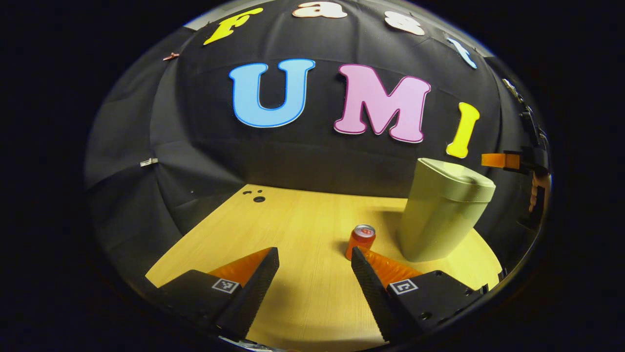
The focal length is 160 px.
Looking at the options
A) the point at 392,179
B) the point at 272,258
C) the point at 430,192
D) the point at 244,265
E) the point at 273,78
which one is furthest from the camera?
the point at 392,179

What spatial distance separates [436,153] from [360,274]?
650mm

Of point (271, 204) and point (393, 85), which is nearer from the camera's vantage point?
point (393, 85)

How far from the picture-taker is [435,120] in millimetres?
425

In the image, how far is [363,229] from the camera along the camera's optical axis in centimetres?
34.8

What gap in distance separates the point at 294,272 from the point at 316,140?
0.50m

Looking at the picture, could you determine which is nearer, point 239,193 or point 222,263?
point 222,263

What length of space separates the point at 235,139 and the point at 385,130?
61.0cm

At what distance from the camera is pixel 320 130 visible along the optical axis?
548 mm

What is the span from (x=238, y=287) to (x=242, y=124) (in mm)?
646

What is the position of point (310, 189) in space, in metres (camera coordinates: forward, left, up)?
(0.716, 0.012, -0.039)

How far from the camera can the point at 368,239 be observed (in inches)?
12.74

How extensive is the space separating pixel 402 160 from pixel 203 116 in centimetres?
90.7

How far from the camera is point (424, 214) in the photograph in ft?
1.00

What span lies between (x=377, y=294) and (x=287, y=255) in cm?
36.2

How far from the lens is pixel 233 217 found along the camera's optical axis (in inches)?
20.40

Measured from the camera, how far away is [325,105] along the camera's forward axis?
49.5cm

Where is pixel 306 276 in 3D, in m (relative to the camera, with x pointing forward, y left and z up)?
(0.318, 0.016, -0.262)

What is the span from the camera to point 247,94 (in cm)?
48.3

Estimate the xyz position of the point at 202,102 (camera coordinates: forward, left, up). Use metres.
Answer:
(0.497, 0.513, 0.417)

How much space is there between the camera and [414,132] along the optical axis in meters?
0.48

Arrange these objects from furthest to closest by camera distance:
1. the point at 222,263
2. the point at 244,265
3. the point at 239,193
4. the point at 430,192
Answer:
1. the point at 239,193
2. the point at 222,263
3. the point at 430,192
4. the point at 244,265

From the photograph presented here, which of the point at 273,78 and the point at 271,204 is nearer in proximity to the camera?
the point at 273,78
